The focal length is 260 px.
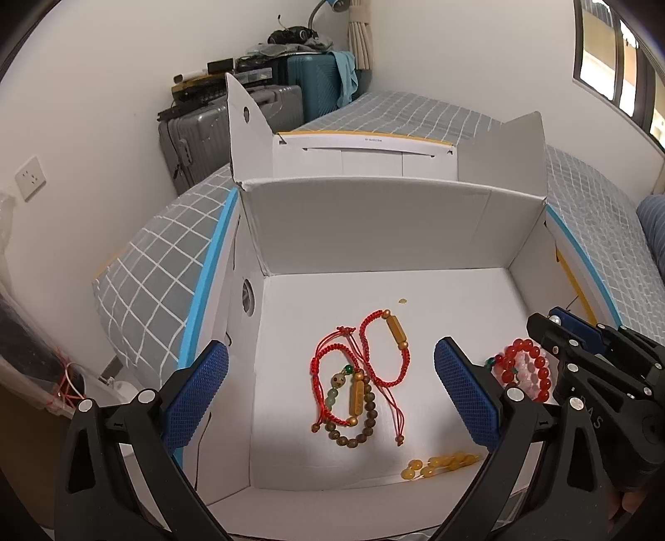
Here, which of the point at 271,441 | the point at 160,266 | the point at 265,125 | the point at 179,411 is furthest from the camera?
the point at 265,125

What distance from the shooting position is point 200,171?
59.2cm

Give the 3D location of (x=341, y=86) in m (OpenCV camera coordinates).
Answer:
(0.042, -0.762, 0.840)

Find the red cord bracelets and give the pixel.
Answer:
(374, 354)

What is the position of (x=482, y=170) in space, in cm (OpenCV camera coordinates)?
(25.0, -16.9, 34.2)

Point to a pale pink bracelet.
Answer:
(528, 375)

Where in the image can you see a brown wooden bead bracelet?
(371, 414)

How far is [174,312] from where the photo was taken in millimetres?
252

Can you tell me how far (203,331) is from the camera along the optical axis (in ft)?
0.405

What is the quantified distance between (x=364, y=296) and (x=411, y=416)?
0.132m

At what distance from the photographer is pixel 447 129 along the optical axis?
0.756 metres

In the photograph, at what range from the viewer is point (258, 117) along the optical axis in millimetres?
275

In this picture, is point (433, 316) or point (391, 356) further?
point (433, 316)

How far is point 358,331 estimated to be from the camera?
0.242 meters

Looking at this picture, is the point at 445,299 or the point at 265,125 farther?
the point at 265,125

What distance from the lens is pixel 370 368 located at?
0.701 feet

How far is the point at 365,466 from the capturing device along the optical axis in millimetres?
163

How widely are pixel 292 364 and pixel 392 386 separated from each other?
0.092 metres

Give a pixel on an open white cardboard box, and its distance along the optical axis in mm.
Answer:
(374, 233), 247 mm

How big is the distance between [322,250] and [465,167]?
1.104 ft

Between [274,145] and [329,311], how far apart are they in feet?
1.012
